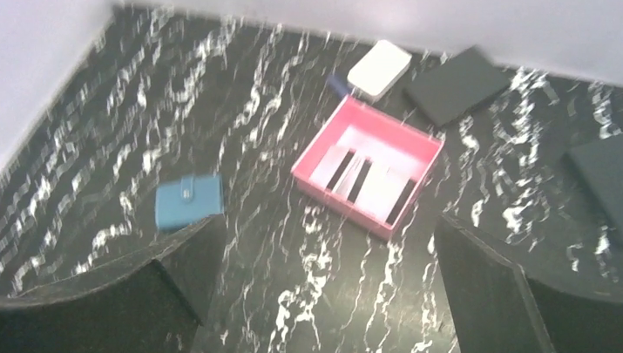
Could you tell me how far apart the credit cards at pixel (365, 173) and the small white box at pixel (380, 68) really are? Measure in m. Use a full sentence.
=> distance from the credit cards at pixel (365, 173) to the small white box at pixel (380, 68) is roughly 0.21 m
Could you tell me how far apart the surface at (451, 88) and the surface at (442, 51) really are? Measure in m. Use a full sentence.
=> distance from the surface at (451, 88) to the surface at (442, 51) is roughly 0.11 m
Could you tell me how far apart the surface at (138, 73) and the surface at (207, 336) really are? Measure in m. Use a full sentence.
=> distance from the surface at (138, 73) to the surface at (207, 336) is roughly 0.53 m
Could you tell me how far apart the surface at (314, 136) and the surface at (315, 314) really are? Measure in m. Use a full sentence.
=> distance from the surface at (314, 136) to the surface at (315, 314) is roughly 0.29 m
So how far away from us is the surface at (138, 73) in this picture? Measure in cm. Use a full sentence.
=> From the viewpoint of this photo, the surface at (138, 73) is 77 cm away.
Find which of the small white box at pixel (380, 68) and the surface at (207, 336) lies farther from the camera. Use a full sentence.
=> When the small white box at pixel (380, 68) and the surface at (207, 336) are compared by camera distance, the farther is the small white box at pixel (380, 68).
